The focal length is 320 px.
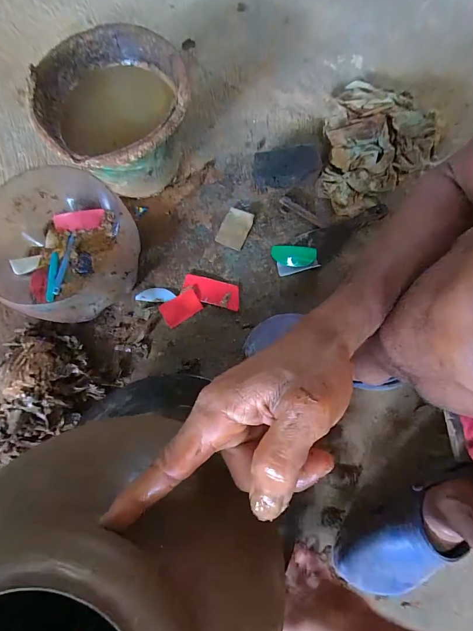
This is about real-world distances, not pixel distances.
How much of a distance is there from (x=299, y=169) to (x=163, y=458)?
609 millimetres

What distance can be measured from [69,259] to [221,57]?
1.996 ft

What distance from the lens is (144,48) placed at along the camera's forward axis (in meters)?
0.589

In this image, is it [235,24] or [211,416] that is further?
[235,24]

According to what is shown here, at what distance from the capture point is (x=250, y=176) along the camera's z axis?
0.681 meters

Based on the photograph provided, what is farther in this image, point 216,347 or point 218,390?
point 216,347

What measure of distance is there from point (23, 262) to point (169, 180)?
12.39 inches

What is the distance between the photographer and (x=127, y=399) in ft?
1.552

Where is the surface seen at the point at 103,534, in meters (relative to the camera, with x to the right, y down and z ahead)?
(-0.068, 0.112, 0.159)

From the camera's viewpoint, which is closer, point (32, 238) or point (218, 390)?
point (218, 390)

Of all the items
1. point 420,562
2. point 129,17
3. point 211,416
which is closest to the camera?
point 211,416

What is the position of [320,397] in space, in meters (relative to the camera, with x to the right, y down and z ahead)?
(0.043, 0.042, 0.162)

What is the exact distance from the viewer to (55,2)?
857 millimetres

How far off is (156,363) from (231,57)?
740mm

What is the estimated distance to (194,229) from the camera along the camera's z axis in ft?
2.123

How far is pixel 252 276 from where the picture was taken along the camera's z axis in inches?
24.21

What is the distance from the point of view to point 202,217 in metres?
0.653

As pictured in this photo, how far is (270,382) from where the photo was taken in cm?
17.6

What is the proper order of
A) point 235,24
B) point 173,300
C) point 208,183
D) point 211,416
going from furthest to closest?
point 235,24, point 208,183, point 173,300, point 211,416

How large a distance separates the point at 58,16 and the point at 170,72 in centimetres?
56.1

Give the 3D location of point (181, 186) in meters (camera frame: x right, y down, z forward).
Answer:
(-0.109, -0.255, 0.665)

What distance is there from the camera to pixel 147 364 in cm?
57.5

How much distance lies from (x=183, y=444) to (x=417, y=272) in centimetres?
20.0
